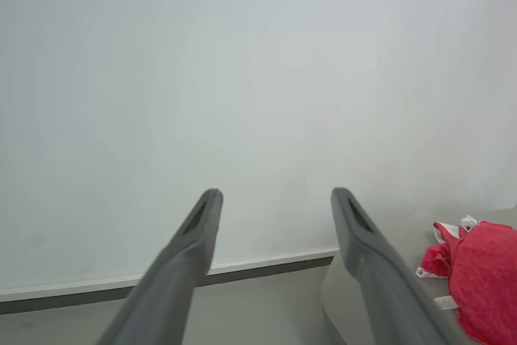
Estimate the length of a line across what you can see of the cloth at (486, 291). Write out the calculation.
Physical size ≈ 17.0 cm
Edge pixels: (470, 337), (511, 227)
Apparent size = √((511 - 470)² + (337 - 227)²) = 117 px
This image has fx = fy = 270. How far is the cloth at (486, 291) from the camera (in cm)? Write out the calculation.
Depth = focal length · physical size / apparent size = 270 · 17.0 / 117 = 39.2 cm
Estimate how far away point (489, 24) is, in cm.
76.8
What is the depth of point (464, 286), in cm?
37.5
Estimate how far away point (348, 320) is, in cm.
54.5
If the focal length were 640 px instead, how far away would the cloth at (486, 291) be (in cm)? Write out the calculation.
Depth = focal length · physical size / apparent size = 640 · 17.0 / 117 = 93.0 cm
